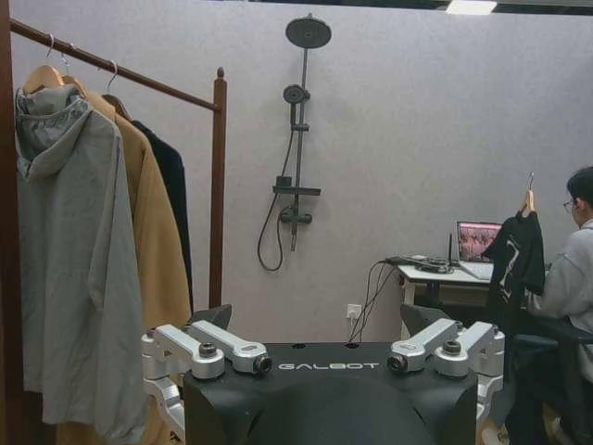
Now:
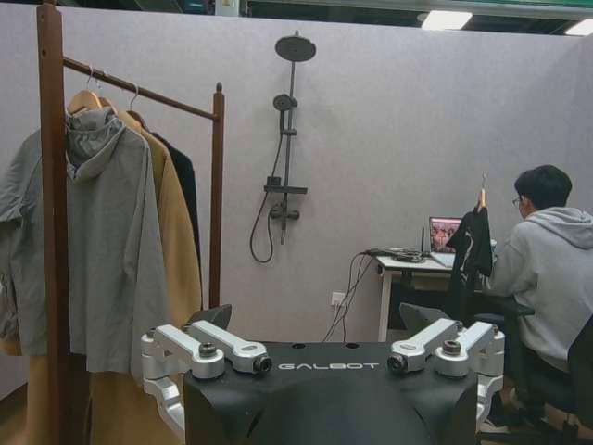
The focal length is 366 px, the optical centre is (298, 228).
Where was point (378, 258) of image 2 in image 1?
[400, 267]
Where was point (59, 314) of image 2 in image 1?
[9, 348]
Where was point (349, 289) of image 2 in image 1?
[367, 302]
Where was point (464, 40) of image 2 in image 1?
[497, 23]
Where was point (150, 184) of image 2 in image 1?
[122, 184]
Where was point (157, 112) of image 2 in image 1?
[158, 106]
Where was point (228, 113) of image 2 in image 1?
[232, 104]
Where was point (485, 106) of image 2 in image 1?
[519, 97]
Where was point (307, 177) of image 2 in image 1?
[320, 177]
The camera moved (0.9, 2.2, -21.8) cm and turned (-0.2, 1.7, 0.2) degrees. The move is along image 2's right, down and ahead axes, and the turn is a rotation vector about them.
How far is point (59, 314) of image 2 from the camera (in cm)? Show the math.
Same point in image 1: (9, 348)
Lens distortion: small
With the camera's turn undone = (9, 348) rotated by (0.2, -1.7, -0.2) degrees = (-8, 351)
Disparity in x = -8 - 59 = -67 px
Pixels from centre = -8 - 298 = -306 px
Depth = (focal length · move right - pixels from centre · move ahead) / disparity = (366 · 0.9 - (-306) · (-21.8)) / (-67) = (329.4 - 6670.8) / (-67) = -6341.4 / (-67) = 94.6 cm
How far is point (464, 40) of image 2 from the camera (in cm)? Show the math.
Same point in image 1: (497, 23)
Lens distortion: small
With the camera's turn undone = (497, 23) rotated by (0.2, -1.7, -0.2) degrees = (483, 24)
Disparity in x = 483 - 464 = 19 px
Pixels from centre = 483 - 298 = 185 px
Depth = (focal length · move right - pixels from centre · move ahead) / disparity = (366 · 0.9 - 185 · (-21.8)) / 19 = (329.4 - (-4033)) / 19 = 4362.4 / 19 = 229.6 cm
